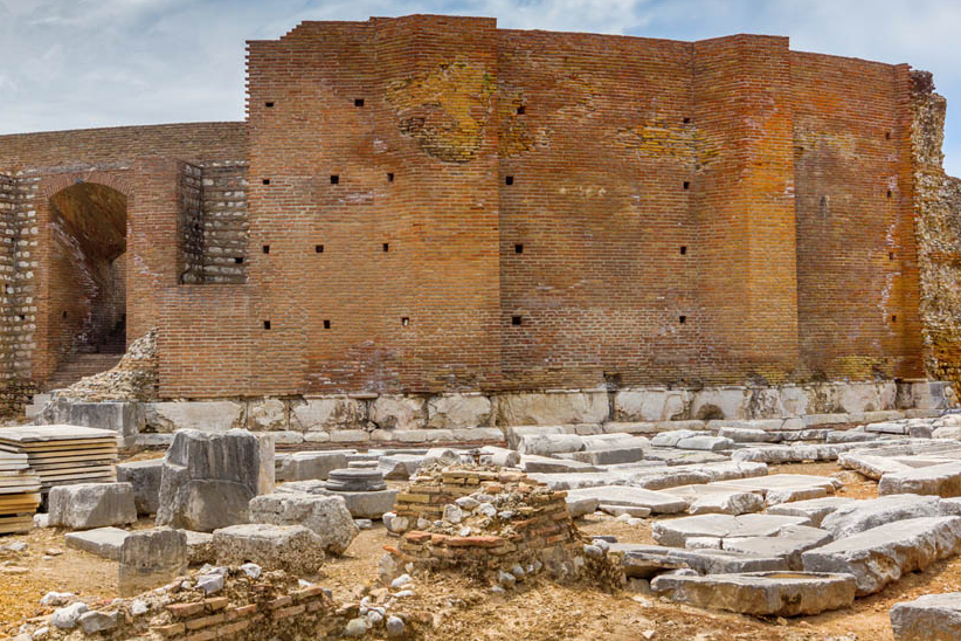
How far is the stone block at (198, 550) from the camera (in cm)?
755.1
